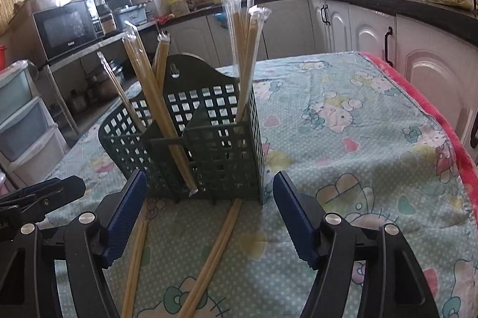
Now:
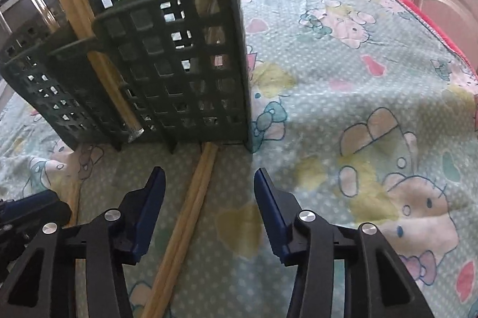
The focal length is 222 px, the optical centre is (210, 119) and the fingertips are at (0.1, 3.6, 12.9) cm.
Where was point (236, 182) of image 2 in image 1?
[252, 220]
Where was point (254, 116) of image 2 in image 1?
[264, 184]
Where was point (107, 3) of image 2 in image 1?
[175, 108]
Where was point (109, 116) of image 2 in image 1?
[175, 180]
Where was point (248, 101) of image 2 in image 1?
[259, 176]
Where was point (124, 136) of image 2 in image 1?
[184, 193]
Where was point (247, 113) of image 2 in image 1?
[258, 183]
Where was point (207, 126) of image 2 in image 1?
[236, 188]
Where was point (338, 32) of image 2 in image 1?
[329, 121]
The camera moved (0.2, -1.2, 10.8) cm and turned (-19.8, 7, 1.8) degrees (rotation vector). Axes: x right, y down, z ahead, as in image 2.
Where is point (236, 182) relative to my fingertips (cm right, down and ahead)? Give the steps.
Match in image 1: (252, 220)
Lens distortion: too large to triangulate
Estimated depth ≈ 13.3 cm
Right of the camera = (x − centre x) × depth / focal length = (236 − 210) × 13.3 / 222 = 1.6 cm
Down from the camera = (y − centre y) × depth / focal length = (182 − 119) × 13.3 / 222 = 3.8 cm
From the fingertips = (right, down, depth) − fingertips = (1.6, 3.8, 13.3) − (0.1, 3.6, 12.9) = (1.5, 0.2, 0.4) cm
Is that point where the fingertips would close? yes
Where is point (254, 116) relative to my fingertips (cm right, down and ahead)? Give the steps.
Match in image 1: (264, 184)
Lens distortion: too large to triangulate
Estimated depth ≈ 15.9 cm
Right of the camera = (x − centre x) × depth / focal length = (254 − 210) × 15.9 / 222 = 3.2 cm
Down from the camera = (y − centre y) × depth / focal length = (116 − 119) × 15.9 / 222 = -0.2 cm
From the fingertips = (right, down, depth) − fingertips = (3.2, -0.2, 15.9) − (0.1, 3.6, 12.9) = (3.1, -3.8, 3.0) cm
Is that point where the fingertips would close? no
